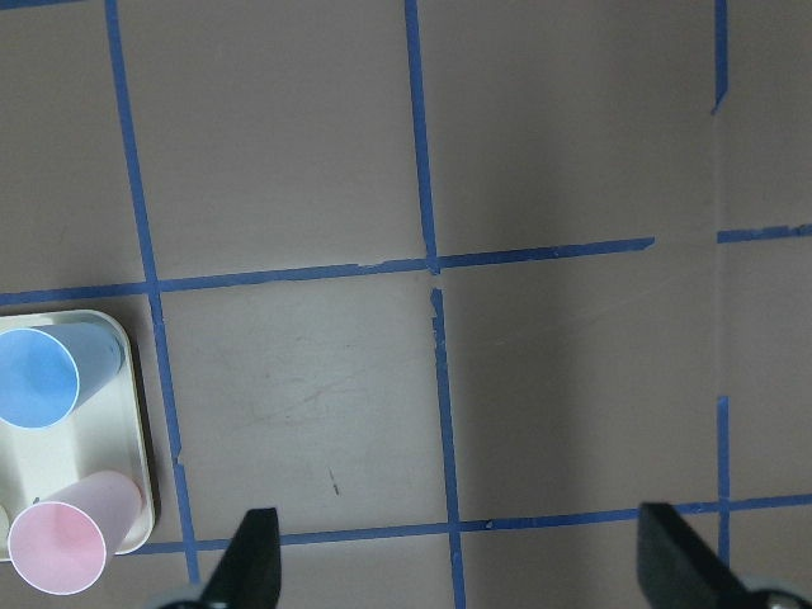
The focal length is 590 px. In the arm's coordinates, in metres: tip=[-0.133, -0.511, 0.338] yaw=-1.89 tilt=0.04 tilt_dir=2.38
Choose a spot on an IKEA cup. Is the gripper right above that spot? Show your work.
IKEA cup: pixel (55, 367)
Spot straight below the gripper: (431, 315)
Offset right in the image ≈ -0.303 m
Offset up in the image ≈ -0.032 m
Image right, in the arm's axes = (cos(yaw), sin(yaw)) = (cos(-1.89), sin(-1.89)) = (-0.314, -0.949)
Image up, in the arm's axes = (-sin(yaw), cos(yaw)) = (0.949, -0.314)
Move = offset right · image right + offset up · image up = -0.303 · (-0.314, -0.949) + (-0.032) · (0.949, -0.314) = (0.065, 0.298) m
Target = tip + move = (-0.133, -0.511) + (0.065, 0.298) = (-0.068, -0.213) m
Length of the move = √(0.065² + 0.298²) = 0.305 m
Lined up (within 0.02 m)? 0.305 ≥ 0.02, so no
